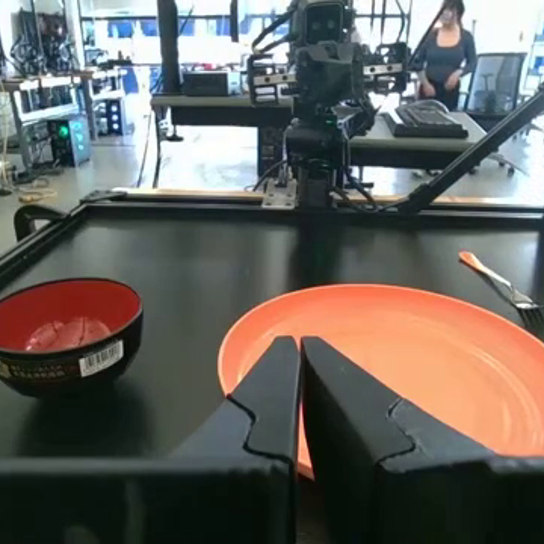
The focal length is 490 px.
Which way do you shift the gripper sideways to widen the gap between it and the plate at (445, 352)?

left

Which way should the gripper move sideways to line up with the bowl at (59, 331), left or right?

left

